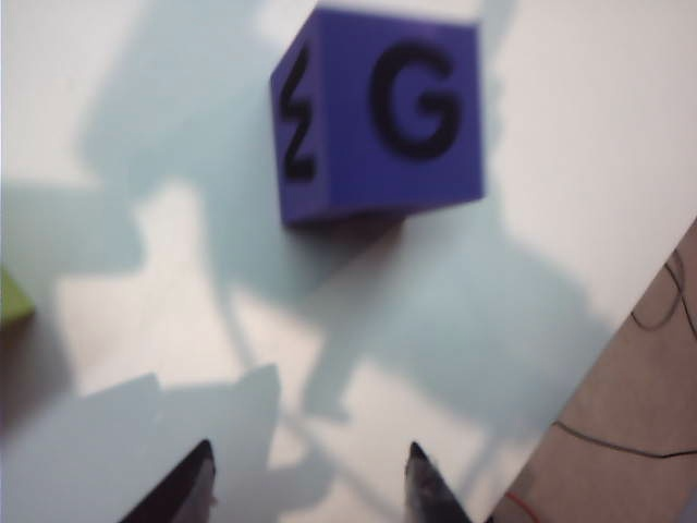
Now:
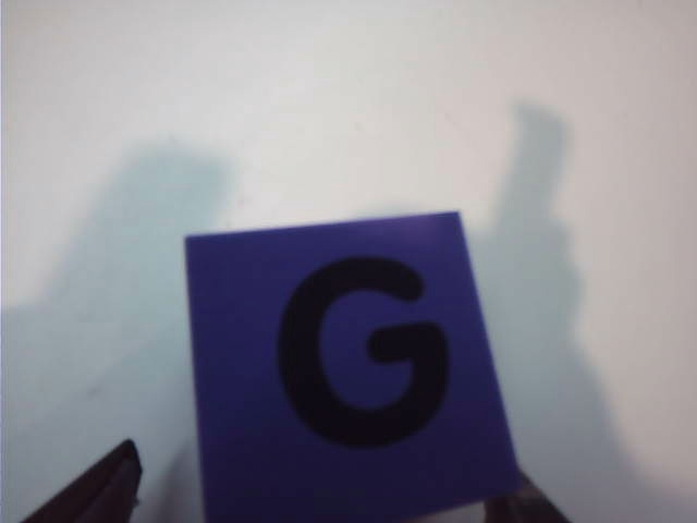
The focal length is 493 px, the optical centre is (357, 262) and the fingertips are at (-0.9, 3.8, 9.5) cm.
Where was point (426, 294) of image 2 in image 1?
[452, 76]
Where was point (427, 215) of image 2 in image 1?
[456, 28]
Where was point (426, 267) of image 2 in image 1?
[453, 59]
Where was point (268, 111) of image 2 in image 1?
out of view
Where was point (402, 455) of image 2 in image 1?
[429, 168]
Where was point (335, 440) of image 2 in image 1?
[397, 152]
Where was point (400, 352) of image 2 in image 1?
[436, 107]
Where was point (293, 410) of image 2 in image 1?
[375, 130]
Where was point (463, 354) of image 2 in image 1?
[469, 116]
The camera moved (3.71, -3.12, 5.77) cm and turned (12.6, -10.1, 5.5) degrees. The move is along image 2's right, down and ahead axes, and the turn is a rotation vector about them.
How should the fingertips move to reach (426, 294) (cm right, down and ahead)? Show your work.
Same point in image 1: (452, 76)
Lens distortion: small
With the camera's turn undone = (452, 76) rotated by (-12.6, 10.1, -5.5) degrees = (525, 174)
Shift in y = 174 − 294 = -120 px
Pixels from centre = 174 − 262 = -88 px
Depth = (focal length × move down − pixels from centre × move ahead) / shift = (493 × (-3.12) − (-88) × 5.77) / (-120) = (-1538.16 − (-507.76)) / (-120) = -1030.4 / (-120) = 8.6 cm
Right of the camera = (x − centre x) × depth / focal length = (426 − 357) × 8.6 / 493 = 1.2 cm
Down from the camera = (y − centre y) × depth / focal length = (294 − 262) × 8.6 / 493 = 0.6 cm
From the fingertips = (right, down, depth) − fingertips = (1.2, 0.6, 8.6) − (-0.9, 3.8, 9.5) = (2.1, -3.2, -0.9) cm
If I closed now, would that point be between the fingertips? no
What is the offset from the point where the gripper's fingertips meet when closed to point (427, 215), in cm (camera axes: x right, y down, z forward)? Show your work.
Same point in image 1: (456, 28)
Lens distortion: small
With the camera's turn undone = (456, 28) rotated by (-12.6, 10.1, -5.5) degrees = (521, 131)
Shift in x = 521 − 427 = 94 px
Pixels from centre = 521 − 357 = 164 px
Depth = (focal length × move right − pixels from centre × move ahead) / shift = (493 × 3.71 − 164 × 5.77) / 94 = (1829.03 − 946.28) / 94 = 882.75 / 94 = 9.4 cm
Right of the camera = (x − centre x) × depth / focal length = (427 − 357) × 9.4 / 493 = 1.3 cm
Down from the camera = (y − centre y) × depth / focal length = (215 − 262) × 9.4 / 493 = -0.9 cm
From the fingertips = (right, down, depth) − fingertips = (1.3, -0.9, 9.4) − (-0.9, 3.8, 9.5) = (2.2, -4.7, -0.1) cm
If I closed now, would that point be between the fingertips? no
